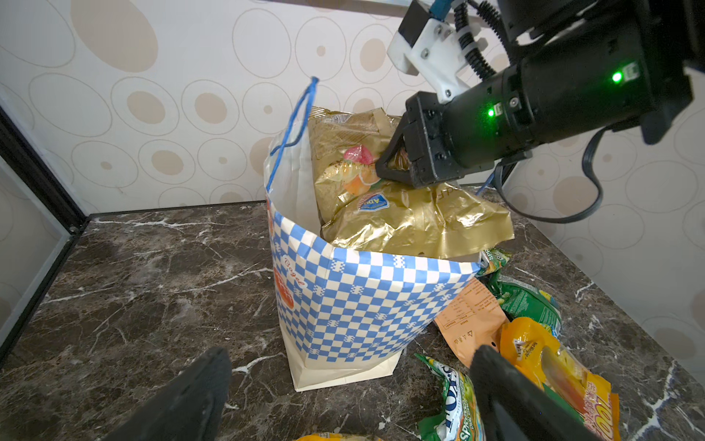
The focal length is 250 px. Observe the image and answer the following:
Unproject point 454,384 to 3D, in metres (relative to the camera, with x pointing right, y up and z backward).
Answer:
(0.139, -0.202, -0.324)

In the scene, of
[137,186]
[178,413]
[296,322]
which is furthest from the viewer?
[137,186]

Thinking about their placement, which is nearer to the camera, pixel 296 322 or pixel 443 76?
pixel 443 76

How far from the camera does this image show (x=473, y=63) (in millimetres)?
193

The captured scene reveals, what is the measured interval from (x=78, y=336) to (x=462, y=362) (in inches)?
23.64

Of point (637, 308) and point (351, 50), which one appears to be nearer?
point (351, 50)

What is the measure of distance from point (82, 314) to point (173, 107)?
14.68 inches

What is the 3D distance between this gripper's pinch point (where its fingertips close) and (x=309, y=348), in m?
0.193

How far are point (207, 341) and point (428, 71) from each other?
461mm

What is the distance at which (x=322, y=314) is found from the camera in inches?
8.63

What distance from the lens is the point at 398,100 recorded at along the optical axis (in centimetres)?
61.3

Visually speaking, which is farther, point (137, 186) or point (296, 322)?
point (137, 186)

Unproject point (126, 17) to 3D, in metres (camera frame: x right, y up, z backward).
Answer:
(-0.354, 0.302, -0.391)

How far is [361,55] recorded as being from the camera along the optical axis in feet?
1.719

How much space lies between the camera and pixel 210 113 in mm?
513

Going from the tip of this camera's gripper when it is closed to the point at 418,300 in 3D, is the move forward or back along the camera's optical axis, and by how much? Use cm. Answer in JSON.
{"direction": "forward", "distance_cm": 12.2}

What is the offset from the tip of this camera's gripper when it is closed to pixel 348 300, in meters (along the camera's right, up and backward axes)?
(0.000, -0.011, -0.112)

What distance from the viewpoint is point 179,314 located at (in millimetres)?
419

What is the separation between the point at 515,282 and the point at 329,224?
465mm

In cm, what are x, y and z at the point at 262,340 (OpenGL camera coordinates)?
(-14.4, -18.6, -40.8)

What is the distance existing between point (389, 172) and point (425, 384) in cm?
33.3

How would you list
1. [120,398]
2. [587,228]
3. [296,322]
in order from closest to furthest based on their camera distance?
[296,322] → [120,398] → [587,228]

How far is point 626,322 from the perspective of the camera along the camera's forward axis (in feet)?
1.726

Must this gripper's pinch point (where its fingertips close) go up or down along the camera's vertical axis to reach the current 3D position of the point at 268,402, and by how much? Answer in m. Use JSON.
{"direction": "down", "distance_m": 0.192}

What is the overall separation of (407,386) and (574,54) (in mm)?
419

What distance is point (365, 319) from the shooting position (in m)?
0.229

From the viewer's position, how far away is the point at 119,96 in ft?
1.482
